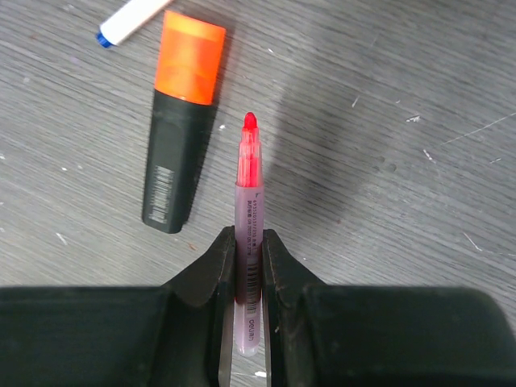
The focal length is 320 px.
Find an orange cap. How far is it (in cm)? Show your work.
Location: (190, 52)
Opposite edges: (180, 98), (196, 19)
Size in pixels = √((196 − 180)² + (98 − 19)²) = 81 px
Physical size ≈ 3.2 cm
Distance = focal length × physical size / size in pixels = 320 × 3.2 / 81 = 12.6 cm
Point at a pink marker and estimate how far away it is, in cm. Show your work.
Location: (250, 177)
Opposite edges: (235, 234), (262, 234)
Size in pixels = 262 − 235 = 27 px
Physical size ≈ 1.1 cm
Distance = focal length × physical size / size in pixels = 320 × 1.1 / 27 = 13.0 cm
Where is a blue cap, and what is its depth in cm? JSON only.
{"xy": [102, 40], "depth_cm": 14.5}
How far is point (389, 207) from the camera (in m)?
0.15
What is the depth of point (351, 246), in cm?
16.3
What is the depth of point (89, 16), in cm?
15.1
